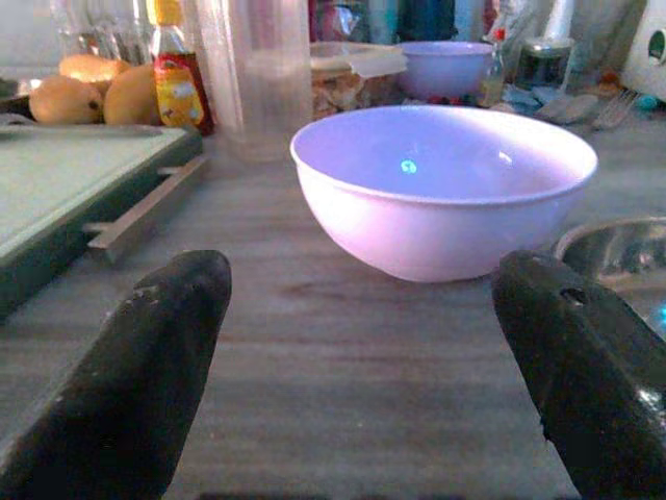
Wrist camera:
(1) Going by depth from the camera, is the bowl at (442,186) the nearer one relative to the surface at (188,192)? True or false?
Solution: true
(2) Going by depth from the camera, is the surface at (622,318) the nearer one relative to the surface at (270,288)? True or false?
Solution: true
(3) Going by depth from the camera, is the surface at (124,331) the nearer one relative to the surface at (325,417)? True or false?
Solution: true
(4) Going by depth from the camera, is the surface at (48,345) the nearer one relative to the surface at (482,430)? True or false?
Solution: false
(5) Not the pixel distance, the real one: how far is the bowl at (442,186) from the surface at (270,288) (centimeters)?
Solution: approximately 11.9 cm
